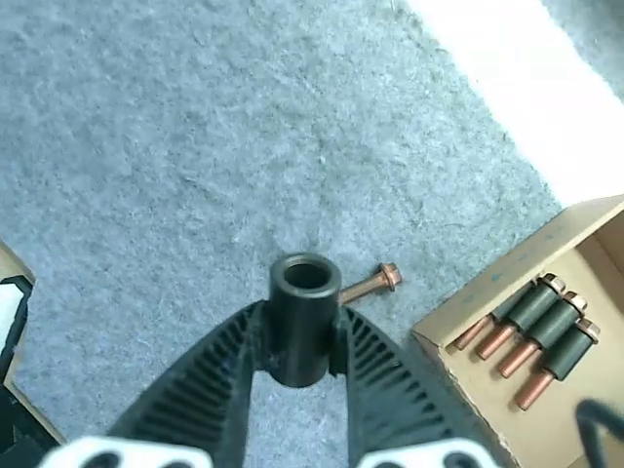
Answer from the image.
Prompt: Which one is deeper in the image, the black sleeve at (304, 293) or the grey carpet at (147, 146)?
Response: the grey carpet

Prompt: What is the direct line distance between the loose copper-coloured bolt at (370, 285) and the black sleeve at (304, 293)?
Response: approx. 18.6 cm

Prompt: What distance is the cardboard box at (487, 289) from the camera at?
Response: approx. 27.1 cm

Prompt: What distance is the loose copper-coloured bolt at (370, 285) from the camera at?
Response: approx. 28.6 cm

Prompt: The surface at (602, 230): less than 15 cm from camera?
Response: no

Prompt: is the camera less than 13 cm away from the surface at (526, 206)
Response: no

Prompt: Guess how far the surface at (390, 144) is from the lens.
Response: approx. 29.8 cm

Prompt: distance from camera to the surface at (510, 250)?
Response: approx. 30.7 cm

